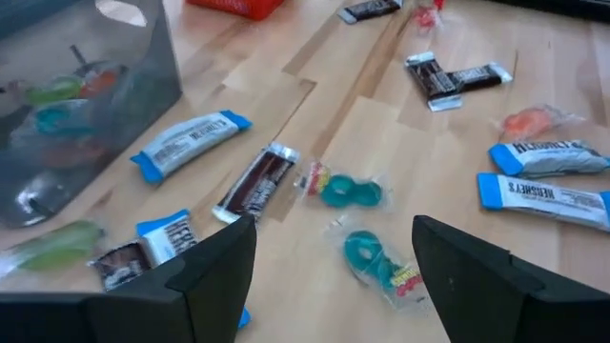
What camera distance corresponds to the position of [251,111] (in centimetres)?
28.5

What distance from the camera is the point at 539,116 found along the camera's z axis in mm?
271

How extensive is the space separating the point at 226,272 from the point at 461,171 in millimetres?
224

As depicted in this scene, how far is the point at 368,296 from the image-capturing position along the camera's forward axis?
18.7cm

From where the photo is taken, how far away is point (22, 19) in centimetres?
28.3

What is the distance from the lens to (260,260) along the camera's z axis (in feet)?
0.656

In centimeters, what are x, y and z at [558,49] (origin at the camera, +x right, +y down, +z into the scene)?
(29.2, -14.6, 35.6)

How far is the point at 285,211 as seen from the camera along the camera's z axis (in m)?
0.222

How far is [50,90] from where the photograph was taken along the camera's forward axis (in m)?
0.270

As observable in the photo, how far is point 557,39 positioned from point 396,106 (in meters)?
0.250

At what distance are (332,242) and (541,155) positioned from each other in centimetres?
17.6

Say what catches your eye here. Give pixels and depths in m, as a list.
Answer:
- dark bar (258, 181): 0.226 m

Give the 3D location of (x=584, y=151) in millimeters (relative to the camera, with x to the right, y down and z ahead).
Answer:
(218, -18, 240)

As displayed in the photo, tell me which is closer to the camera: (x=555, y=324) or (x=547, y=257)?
(x=555, y=324)

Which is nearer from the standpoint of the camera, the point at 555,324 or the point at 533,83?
the point at 555,324

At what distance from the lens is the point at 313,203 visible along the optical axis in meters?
0.226

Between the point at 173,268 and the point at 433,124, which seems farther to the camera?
the point at 433,124
